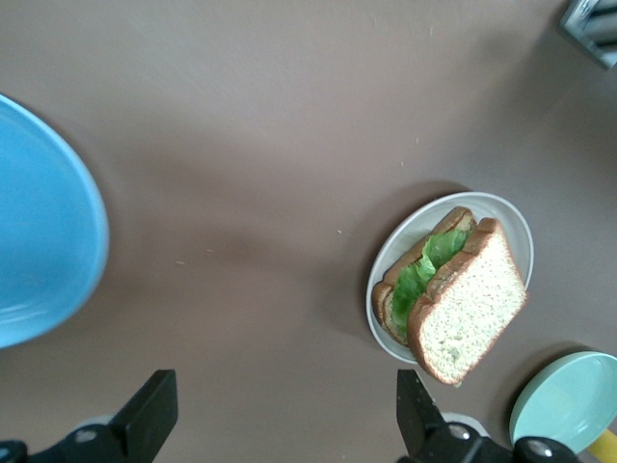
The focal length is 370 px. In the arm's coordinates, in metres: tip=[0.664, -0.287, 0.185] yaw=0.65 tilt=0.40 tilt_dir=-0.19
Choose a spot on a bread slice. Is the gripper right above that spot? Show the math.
Bread slice: pixel (474, 296)
Spot straight below the gripper: (241, 229)
Error right in the picture ≈ 0.204 m
Error up in the picture ≈ -0.069 m
Picture right, in the arm's axes = (cos(yaw), sin(yaw)) = (cos(0.65), sin(0.65)) = (0.796, 0.605)
Picture up, in the arm's axes = (-sin(yaw), cos(yaw)) = (-0.605, 0.796)
Move = error right · picture right + error up · picture up = 0.204 · (0.796, 0.605) + (-0.069) · (-0.605, 0.796) = (0.204, 0.068) m
Target = tip + move = (0.664, -0.287) + (0.204, 0.068) = (0.868, -0.219) m
Length of the move = √(0.204² + 0.068²) = 0.215 m
Lined up (within 0.02 m)? 0.215 ≥ 0.02, so no
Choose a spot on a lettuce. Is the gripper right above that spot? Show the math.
Lettuce: pixel (442, 246)
Spot straight below the gripper: (241, 229)
Error right in the picture ≈ 0.184 m
Error up in the picture ≈ -0.027 m
Picture right, in the arm's axes = (cos(yaw), sin(yaw)) = (cos(0.65), sin(0.65)) = (0.796, 0.605)
Picture up, in the arm's axes = (-sin(yaw), cos(yaw)) = (-0.605, 0.796)
Move = error right · picture right + error up · picture up = 0.184 · (0.796, 0.605) + (-0.027) · (-0.605, 0.796) = (0.163, 0.090) m
Target = tip + move = (0.664, -0.287) + (0.163, 0.090) = (0.827, -0.197) m
Length of the move = √(0.163² + 0.090²) = 0.186 m
Lined up (within 0.02 m)? 0.186 ≥ 0.02, so no
